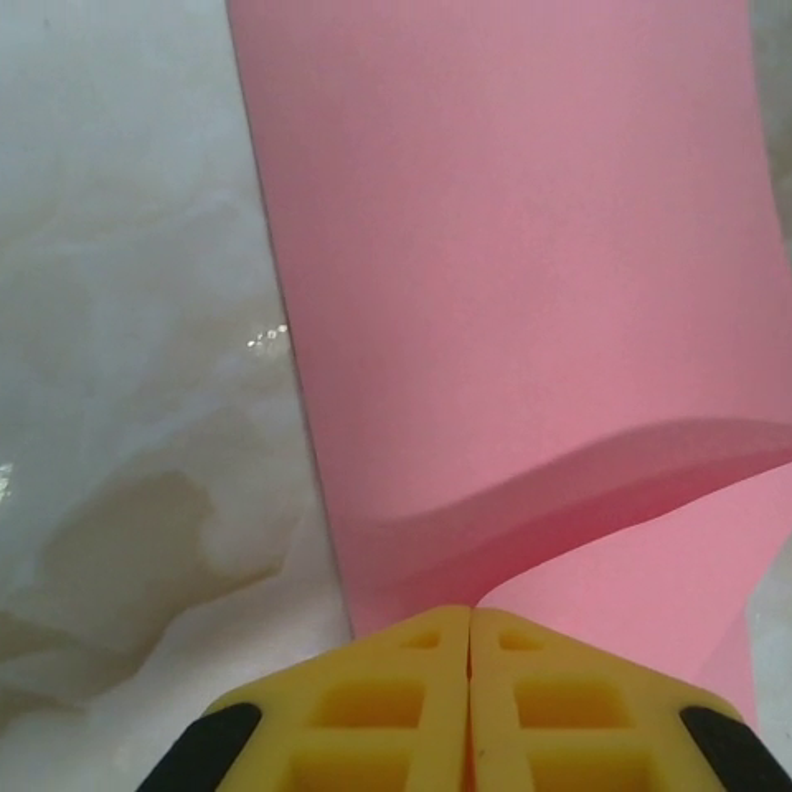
Question: Left/right offset of the paper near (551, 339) with respect to the end effector?
Answer: Right by 16 millimeters.

